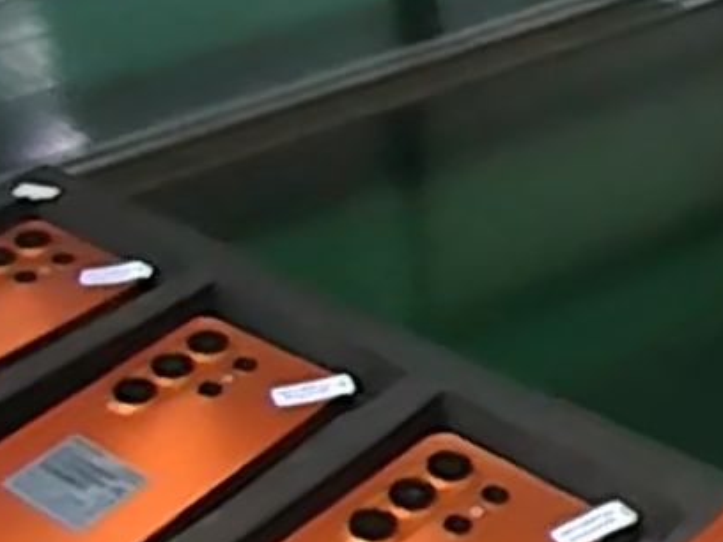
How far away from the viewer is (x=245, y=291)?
0.553 m

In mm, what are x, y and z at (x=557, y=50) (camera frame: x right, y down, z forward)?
(185, -208, 1345)

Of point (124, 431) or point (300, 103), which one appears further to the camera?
point (300, 103)

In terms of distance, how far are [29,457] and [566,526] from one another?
0.609 feet

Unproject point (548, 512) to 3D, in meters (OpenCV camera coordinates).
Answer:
(0.061, 0.079, 0.460)

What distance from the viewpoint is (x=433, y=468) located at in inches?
19.00

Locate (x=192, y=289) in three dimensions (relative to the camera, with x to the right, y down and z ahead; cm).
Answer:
(-6.6, 0.7, 55.2)

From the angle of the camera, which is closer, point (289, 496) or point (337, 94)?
point (289, 496)

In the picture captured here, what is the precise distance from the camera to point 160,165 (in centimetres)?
110.6

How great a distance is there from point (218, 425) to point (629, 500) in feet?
0.490

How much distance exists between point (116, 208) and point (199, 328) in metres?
0.108

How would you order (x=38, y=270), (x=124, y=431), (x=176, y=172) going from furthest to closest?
1. (x=176, y=172)
2. (x=38, y=270)
3. (x=124, y=431)

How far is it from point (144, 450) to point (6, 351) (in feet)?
0.274

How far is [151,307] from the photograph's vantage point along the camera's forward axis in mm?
552

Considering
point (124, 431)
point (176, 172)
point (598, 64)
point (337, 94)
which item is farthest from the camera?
point (598, 64)

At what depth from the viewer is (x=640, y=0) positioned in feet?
4.623

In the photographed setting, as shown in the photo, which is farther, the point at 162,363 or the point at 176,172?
the point at 176,172

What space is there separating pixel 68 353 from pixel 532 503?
0.185m

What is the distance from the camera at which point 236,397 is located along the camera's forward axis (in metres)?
0.520

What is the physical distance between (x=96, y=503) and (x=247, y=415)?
0.068 metres

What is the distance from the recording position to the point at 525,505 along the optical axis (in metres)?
0.464

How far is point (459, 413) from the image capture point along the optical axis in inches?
19.57

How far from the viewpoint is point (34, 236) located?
608mm
